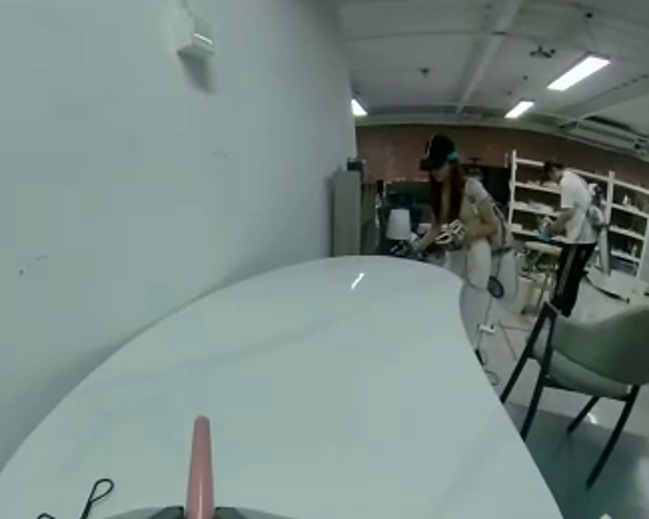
**Measure the straight-line distance from the spot at pixel (156, 460) to the spot at pixel (102, 486). (in cm) Tell me briefly.**
Just about 5.8cm.

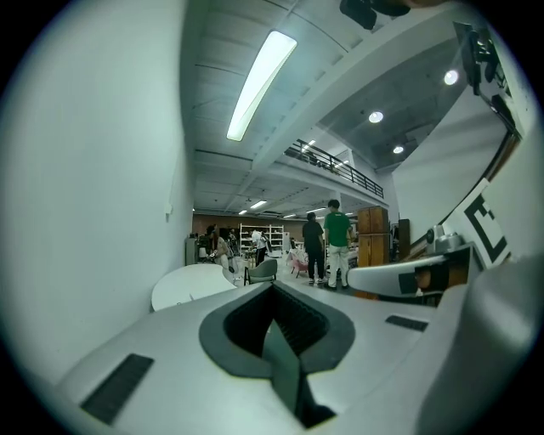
**Measure the straight-line distance from the spot at pixel (279, 174) to the table located at (191, 285). (in cm) Tell me briefly.**
Just about 242.8cm.

